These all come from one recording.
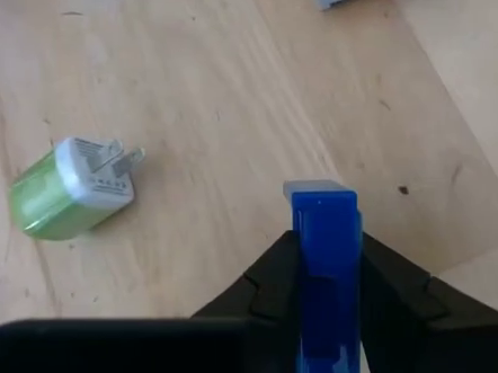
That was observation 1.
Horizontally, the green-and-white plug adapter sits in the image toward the left.
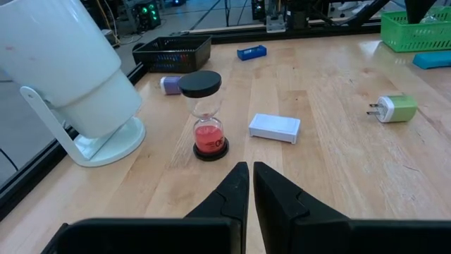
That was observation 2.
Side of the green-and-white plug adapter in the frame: right.
